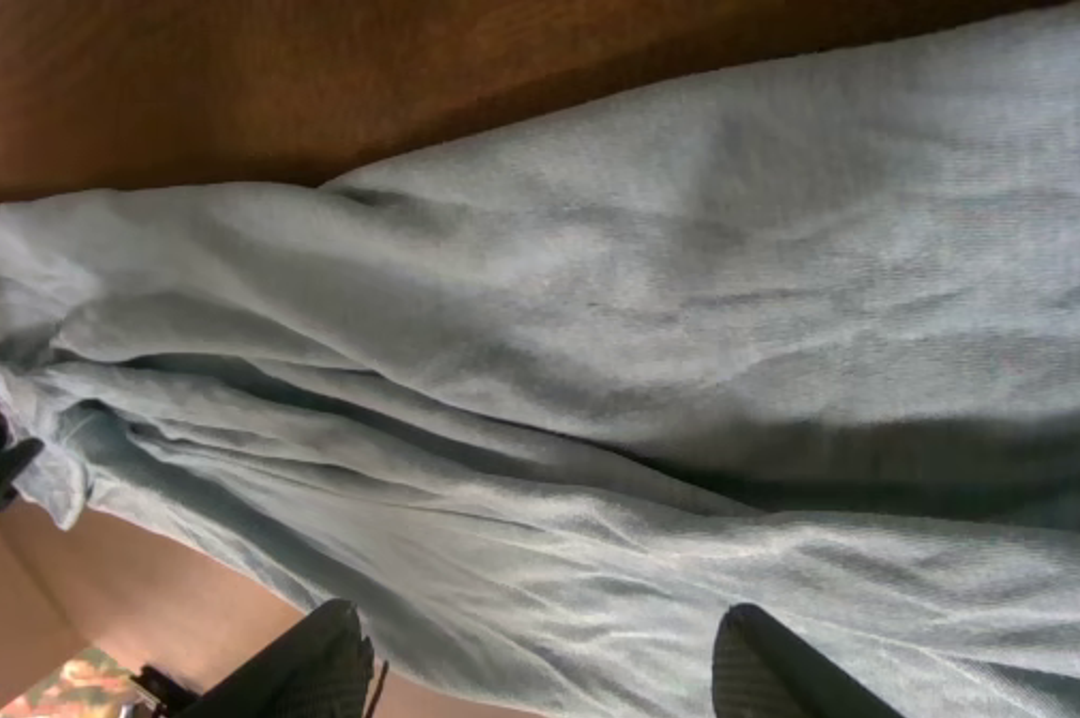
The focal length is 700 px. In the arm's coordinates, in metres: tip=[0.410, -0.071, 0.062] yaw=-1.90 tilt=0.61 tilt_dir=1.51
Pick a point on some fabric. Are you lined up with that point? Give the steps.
Fabric: at (751, 338)
Spot straight below the gripper: (731, 397)
Gap right in the image ≈ 0.001 m
Gap up in the image ≈ 0.015 m
Image right, in the arm's axes = (cos(yaw), sin(yaw)) = (cos(-1.90), sin(-1.90)) = (-0.323, -0.946)
Image up, in the arm's axes = (-sin(yaw), cos(yaw)) = (0.946, -0.323)
Move = gap right × image right + gap up × image up = 0.001 × (-0.323, -0.946) + 0.015 × (0.946, -0.323) = (0.014, -0.006) m
Target = tip + move = (0.410, -0.071) + (0.014, -0.006) = (0.424, -0.077) m
Length of the move = √(0.014² + (-0.006)²) = 0.015 m
Lined up (within 0.02 m)? 0.015 < 0.02, so yes
